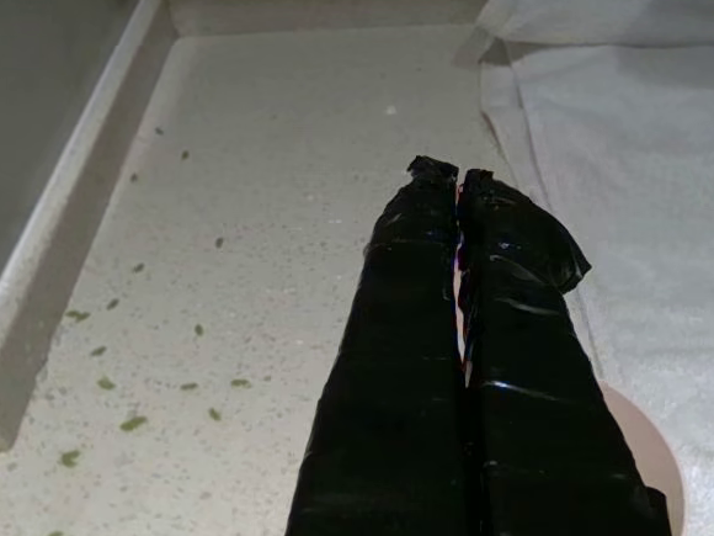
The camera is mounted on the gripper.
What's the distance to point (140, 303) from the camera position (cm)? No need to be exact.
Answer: about 45 centimeters
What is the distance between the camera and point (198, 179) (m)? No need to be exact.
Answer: about 0.54 meters
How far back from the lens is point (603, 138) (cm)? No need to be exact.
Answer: about 52 centimeters
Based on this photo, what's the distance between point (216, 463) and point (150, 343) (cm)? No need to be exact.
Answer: about 9 centimeters
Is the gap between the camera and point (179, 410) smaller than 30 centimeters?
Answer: no
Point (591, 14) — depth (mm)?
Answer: about 579 millimeters
